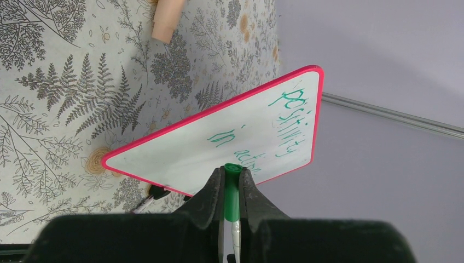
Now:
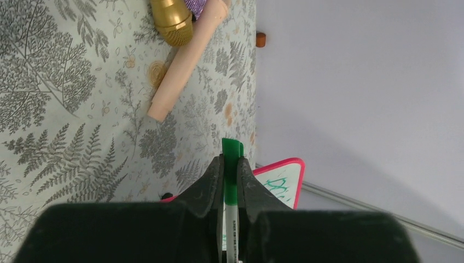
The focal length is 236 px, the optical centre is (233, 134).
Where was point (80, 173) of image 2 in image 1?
[99, 103]
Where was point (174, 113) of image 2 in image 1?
[182, 32]
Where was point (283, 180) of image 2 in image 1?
[300, 92]
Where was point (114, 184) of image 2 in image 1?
[135, 112]
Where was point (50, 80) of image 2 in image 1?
[35, 7]
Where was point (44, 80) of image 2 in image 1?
[29, 8]
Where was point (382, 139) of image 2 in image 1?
[427, 37]
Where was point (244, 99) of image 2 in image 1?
[262, 8]
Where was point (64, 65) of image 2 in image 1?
out of view
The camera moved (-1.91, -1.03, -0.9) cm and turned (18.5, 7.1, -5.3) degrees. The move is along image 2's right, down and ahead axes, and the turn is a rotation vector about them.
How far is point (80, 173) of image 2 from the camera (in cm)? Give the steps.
In image 1: (99, 103)
Lens distortion: small
With the camera's turn undone = (99, 103) rotated by (-18.5, -7.1, 5.3) degrees = (57, 166)
Parallax in x = 57 - 80 = -23 px
Pixels from centre = 57 - 233 = -176 px
Depth = (focal length · move right - pixels from centre · move ahead) / parallax = (236 · (-1.91) - (-176) · (-0.9)) / (-23) = (-450.76 - 158.4) / (-23) = -609.16 / (-23) = 26.5 cm
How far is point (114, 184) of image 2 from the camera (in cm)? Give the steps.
In image 1: (135, 112)
Lens distortion: small
With the camera's turn undone = (135, 112) rotated by (-18.5, -7.1, 5.3) degrees = (96, 179)
Parallax in x = 96 - 114 = -18 px
Pixels from centre = 96 - 233 = -137 px
Depth = (focal length · move right - pixels from centre · move ahead) / parallax = (236 · (-1.91) - (-137) · (-0.9)) / (-18) = (-450.76 - 123.3) / (-18) = -574.06 / (-18) = 31.9 cm
